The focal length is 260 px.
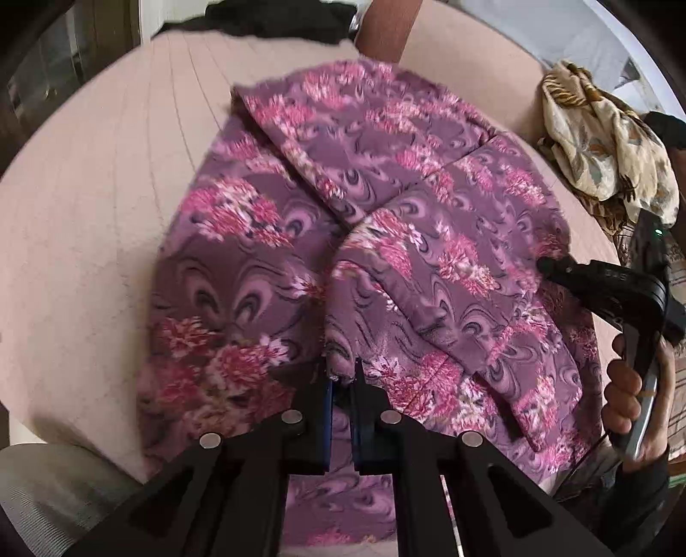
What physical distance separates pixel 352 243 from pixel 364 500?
0.138 metres

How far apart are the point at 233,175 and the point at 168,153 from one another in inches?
2.81

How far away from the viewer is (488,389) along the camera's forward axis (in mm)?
145

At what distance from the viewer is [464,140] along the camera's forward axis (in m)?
0.266

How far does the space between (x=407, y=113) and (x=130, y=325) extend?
34.5 centimetres

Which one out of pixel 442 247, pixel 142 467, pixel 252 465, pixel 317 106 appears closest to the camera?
pixel 252 465

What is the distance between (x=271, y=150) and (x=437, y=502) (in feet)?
0.740

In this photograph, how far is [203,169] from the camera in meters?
0.163

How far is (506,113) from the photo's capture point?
0.409 metres

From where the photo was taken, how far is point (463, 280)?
17.3cm

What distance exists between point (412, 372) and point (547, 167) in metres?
0.572

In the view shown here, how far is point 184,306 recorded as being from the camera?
12.5cm

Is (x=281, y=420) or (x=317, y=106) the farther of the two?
(x=317, y=106)

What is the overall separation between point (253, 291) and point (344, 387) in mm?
70

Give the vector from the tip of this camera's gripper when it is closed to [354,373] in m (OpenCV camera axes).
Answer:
(0.007, -0.002, -0.026)

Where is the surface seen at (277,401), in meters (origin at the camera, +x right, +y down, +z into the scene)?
(-0.029, 0.052, 0.118)

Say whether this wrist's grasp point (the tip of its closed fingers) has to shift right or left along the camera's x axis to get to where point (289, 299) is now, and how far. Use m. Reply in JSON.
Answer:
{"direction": "left", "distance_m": 0.026}

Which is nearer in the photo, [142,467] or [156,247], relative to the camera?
[142,467]

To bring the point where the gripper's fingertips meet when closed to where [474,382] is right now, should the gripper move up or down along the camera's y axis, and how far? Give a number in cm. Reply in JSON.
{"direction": "down", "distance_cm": 2.3}

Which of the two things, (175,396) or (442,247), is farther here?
(442,247)

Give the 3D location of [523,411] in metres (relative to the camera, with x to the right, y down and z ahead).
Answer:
(0.128, 0.082, 0.136)

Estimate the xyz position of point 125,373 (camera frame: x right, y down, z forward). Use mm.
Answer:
(-114, 43, 103)

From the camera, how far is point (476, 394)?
143mm

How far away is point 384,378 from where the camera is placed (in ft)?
0.404

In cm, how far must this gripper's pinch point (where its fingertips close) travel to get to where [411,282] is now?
6.0

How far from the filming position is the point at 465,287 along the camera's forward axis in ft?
0.563

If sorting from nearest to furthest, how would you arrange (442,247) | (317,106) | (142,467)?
(142,467) < (442,247) < (317,106)
